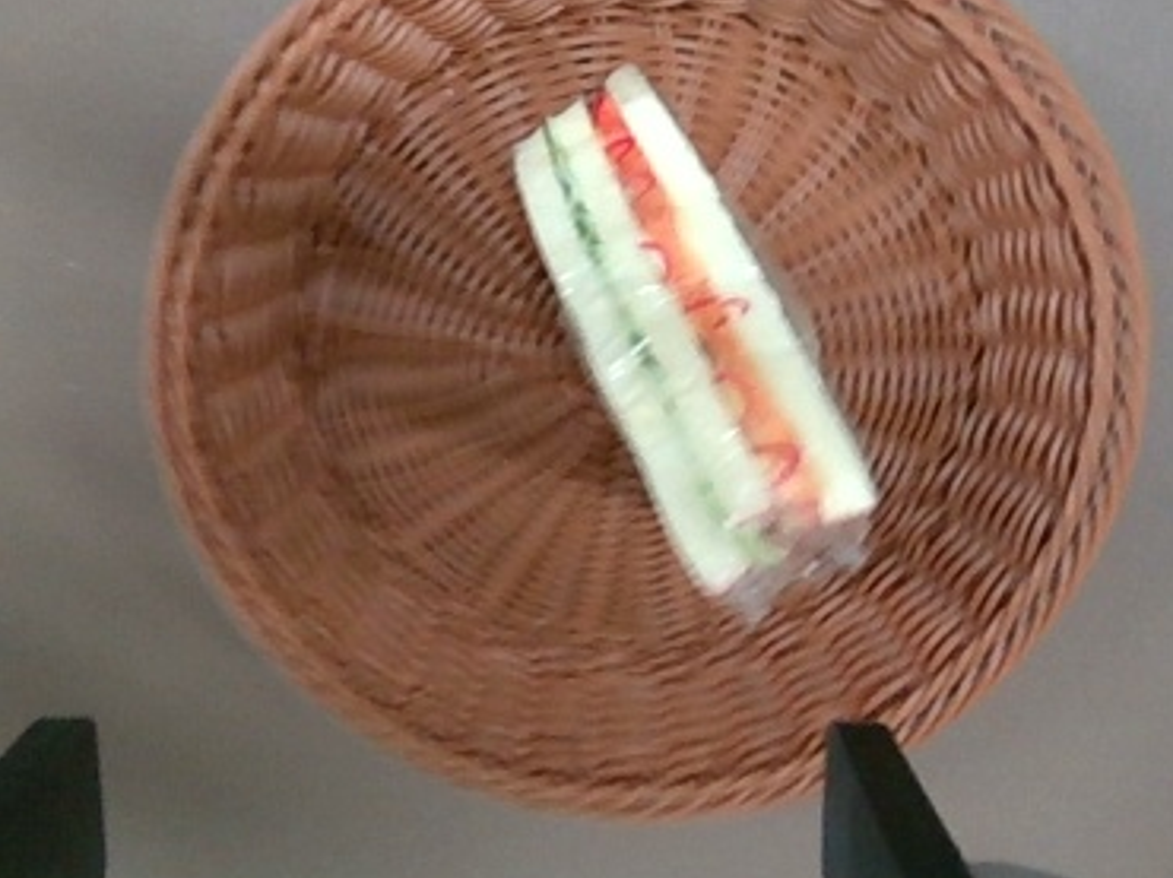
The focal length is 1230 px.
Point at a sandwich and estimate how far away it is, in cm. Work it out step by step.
Location: (689, 331)
Edges: (599, 389), (782, 300)
Size in pixels = √((782 − 599)² + (389 − 300)²) = 203 px
Actual size ≈ 5.2 cm
Depth = focal length × actual size / size in pixels = 1230 × 5.2 / 203 = 31.5 cm
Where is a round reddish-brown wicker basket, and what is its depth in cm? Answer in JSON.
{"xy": [334, 489], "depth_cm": 41.5}
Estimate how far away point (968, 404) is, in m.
0.40
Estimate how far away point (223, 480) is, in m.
0.39
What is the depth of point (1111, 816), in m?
0.45
